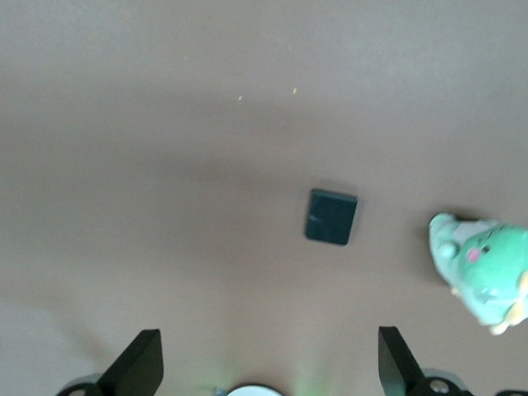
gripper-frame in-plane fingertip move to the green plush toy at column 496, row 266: 24 centimeters to the right, 4 centimeters down.
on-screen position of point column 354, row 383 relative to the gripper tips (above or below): Below.
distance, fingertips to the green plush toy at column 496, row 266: 35 centimeters.
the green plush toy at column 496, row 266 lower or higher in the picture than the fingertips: Higher.
